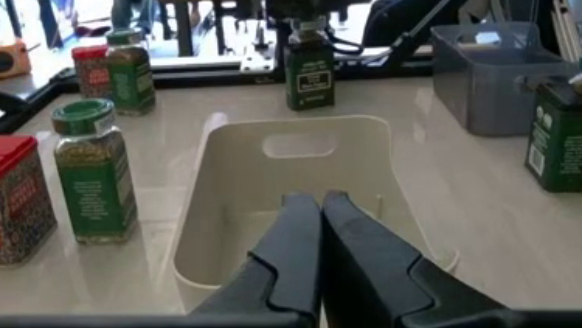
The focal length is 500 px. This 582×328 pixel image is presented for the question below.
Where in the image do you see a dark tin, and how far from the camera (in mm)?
(308,64), 605 mm

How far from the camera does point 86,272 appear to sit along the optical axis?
39.0 cm

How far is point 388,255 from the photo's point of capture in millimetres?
76

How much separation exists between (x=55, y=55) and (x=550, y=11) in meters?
3.243

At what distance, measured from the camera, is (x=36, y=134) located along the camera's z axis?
0.638 meters

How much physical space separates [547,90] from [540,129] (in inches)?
1.40

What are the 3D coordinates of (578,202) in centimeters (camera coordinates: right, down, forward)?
(25.2, 3.3, 45.4)

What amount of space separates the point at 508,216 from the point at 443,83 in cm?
26.6

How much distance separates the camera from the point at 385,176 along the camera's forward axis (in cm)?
38.5

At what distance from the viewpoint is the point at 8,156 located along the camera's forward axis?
37.3cm

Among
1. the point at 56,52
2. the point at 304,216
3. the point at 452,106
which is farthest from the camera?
the point at 56,52

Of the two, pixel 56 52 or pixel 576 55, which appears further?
pixel 56 52

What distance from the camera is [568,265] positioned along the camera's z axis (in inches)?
15.02

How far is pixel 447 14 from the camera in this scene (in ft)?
2.587

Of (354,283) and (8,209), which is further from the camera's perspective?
(8,209)

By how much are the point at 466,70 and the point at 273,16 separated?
0.727 feet

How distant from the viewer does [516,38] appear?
69.3cm

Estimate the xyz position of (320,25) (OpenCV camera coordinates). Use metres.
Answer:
(0.035, -0.168, 0.605)
